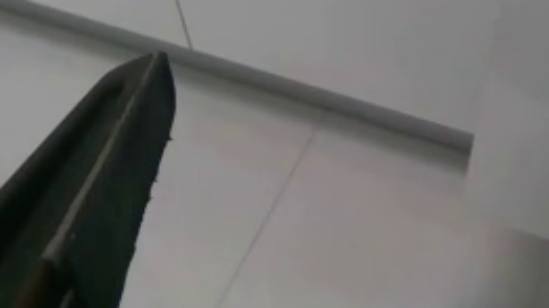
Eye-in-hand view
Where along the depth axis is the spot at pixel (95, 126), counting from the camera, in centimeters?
11.1 centimeters
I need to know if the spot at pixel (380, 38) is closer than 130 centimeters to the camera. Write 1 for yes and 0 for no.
1
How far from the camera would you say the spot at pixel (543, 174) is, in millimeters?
386 millimeters
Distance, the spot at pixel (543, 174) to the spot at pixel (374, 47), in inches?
14.9 inches
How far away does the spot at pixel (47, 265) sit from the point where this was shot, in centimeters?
8.9 centimeters
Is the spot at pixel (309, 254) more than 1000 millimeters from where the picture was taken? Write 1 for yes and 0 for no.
0
